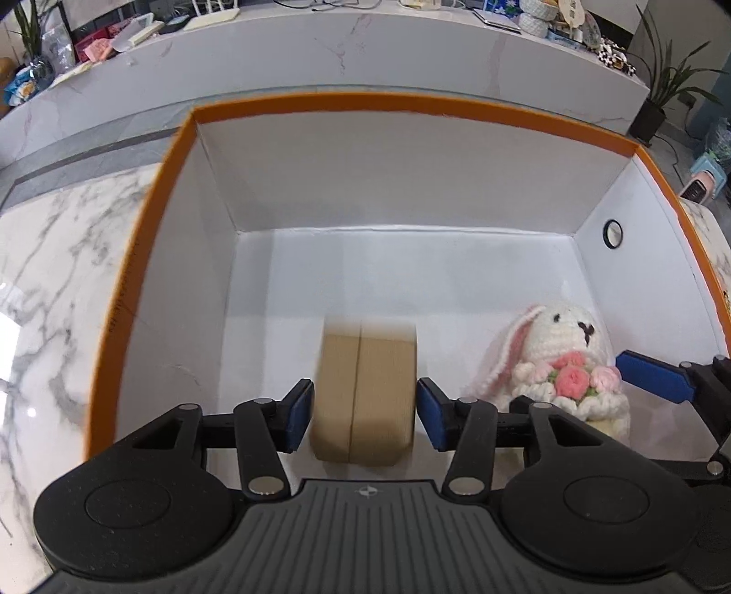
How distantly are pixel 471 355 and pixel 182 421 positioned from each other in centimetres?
17.8

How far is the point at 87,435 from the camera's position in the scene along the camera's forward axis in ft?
0.242

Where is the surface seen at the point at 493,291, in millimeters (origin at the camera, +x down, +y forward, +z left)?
(-10, 236, -92)

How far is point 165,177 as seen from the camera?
0.129m

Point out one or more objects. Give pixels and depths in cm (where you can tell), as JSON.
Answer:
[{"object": "orange-rimmed white box", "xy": [138, 255], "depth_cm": 11.0}, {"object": "brown carton", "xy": [366, 392], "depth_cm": 14.1}, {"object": "marble table", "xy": [50, 275]}]

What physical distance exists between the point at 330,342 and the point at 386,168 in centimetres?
11.3

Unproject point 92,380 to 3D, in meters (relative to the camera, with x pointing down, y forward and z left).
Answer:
(0.025, 0.082, 0.088)

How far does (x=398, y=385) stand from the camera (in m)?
0.143

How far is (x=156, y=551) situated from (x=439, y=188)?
0.228 m

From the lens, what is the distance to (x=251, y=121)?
0.157 meters

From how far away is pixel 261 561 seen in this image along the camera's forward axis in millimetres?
41

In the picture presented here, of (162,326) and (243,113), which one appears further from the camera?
(243,113)

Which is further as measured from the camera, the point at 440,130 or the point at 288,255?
the point at 288,255

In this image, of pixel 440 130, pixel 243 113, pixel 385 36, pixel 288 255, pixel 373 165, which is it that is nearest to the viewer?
pixel 243 113

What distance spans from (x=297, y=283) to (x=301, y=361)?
0.055 meters

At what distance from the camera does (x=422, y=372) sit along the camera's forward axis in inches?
8.16

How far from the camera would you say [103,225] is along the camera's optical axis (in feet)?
0.829

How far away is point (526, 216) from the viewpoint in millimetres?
242
